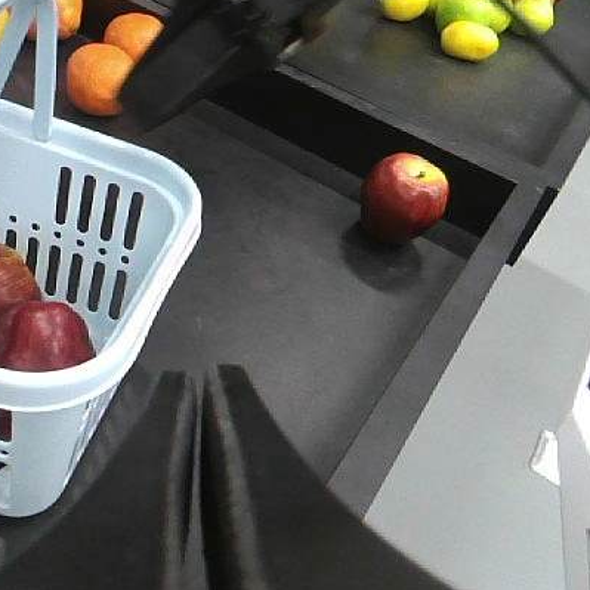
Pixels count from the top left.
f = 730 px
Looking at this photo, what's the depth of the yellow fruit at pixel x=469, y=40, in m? It's about 1.030 metres away.
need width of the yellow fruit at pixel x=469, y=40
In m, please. Something like 0.053 metres.
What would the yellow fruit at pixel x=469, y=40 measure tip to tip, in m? Approximately 0.080 metres.
